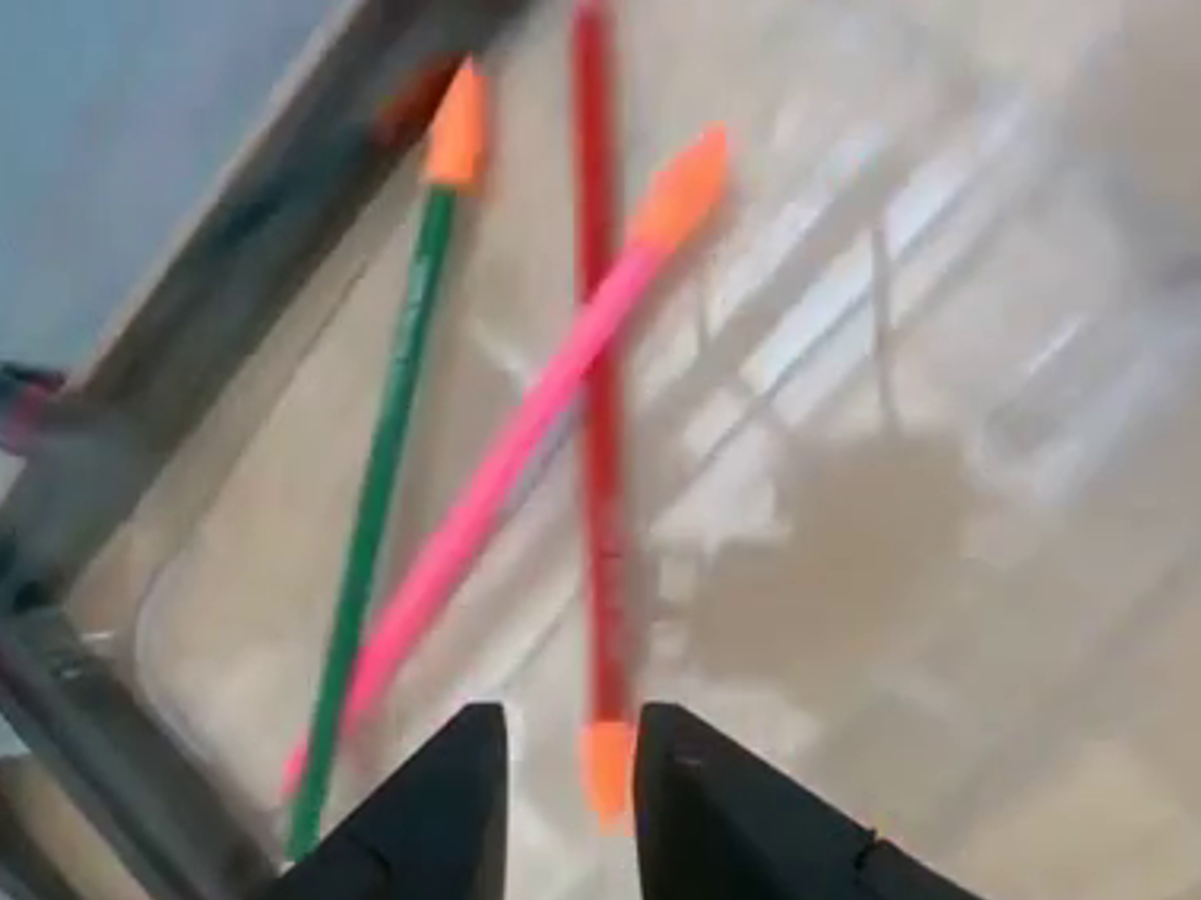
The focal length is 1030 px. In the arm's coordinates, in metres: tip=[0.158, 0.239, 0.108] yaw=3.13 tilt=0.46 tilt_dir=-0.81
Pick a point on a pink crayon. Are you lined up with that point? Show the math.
Pink crayon: pixel (521, 429)
Spot straight below the gripper: (713, 656)
Error right in the picture ≈ -0.040 m
Error up in the picture ≈ 0.051 m
Picture right, in the arm's axes = (cos(yaw), sin(yaw)) = (cos(3.13), sin(3.13)) = (-1.000, 0.012)
Picture up, in the arm's axes = (-sin(yaw), cos(yaw)) = (-0.012, -1.000)
Move = error right × picture right + error up × picture up = -0.040 × (-1.000, 0.012) + 0.051 × (-0.012, -1.000) = (0.039, -0.051) m
New position = tip + move = (0.158, 0.239) + (0.039, -0.051) = (0.197, 0.188) m
Distance to move = √(0.039² + (-0.051)²) = 0.064 m
Lined up (within 0.02 m)? 0.064 ≥ 0.02, so no
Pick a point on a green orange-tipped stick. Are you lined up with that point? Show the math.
Green orange-tipped stick: pixel (381, 511)
Spot straight below the gripper: (713, 656)
Error right in the picture ≈ -0.076 m
Error up in the picture ≈ 0.033 m
Picture right, in the arm's axes = (cos(yaw), sin(yaw)) = (cos(3.13), sin(3.13)) = (-1.000, 0.012)
Picture up, in the arm's axes = (-sin(yaw), cos(yaw)) = (-0.012, -1.000)
Move = error right × picture right + error up × picture up = -0.076 × (-1.000, 0.012) + 0.033 × (-0.012, -1.000) = (0.076, -0.034) m
New position = tip + move = (0.158, 0.239) + (0.076, -0.034) = (0.234, 0.205) m
Distance to move = √(0.076² + (-0.034)²) = 0.083 m
Lined up (within 0.02 m)? 0.083 ≥ 0.02, so no
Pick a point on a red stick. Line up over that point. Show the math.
Red stick: pixel (597, 381)
Spot straight below the gripper: (713, 656)
Error right in the picture ≈ -0.023 m
Error up in the picture ≈ 0.060 m
Picture right, in the arm's axes = (cos(yaw), sin(yaw)) = (cos(3.13), sin(3.13)) = (-1.000, 0.012)
Picture up, in the arm's axes = (-sin(yaw), cos(yaw)) = (-0.012, -1.000)
Move = error right × picture right + error up × picture up = -0.023 × (-1.000, 0.012) + 0.060 × (-0.012, -1.000) = (0.022, -0.060) m
New position = tip + move = (0.158, 0.239) + (0.022, -0.060) = (0.180, 0.179) m
Distance to move = √(0.022² + (-0.060)²) = 0.064 m
Lined up before moving (within 0.02 m)? 0.064 ≥ 0.02, so no
